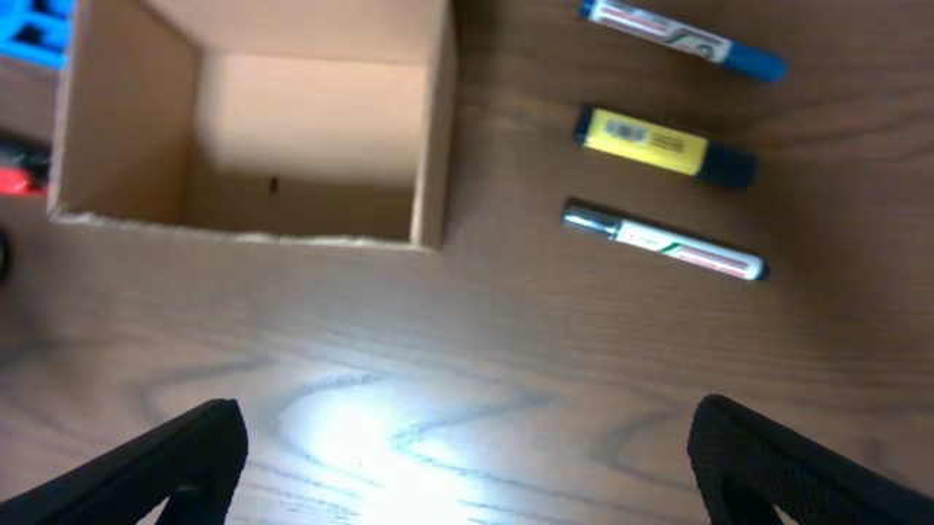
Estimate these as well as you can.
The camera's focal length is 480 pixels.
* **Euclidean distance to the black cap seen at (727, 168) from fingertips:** 284 millimeters
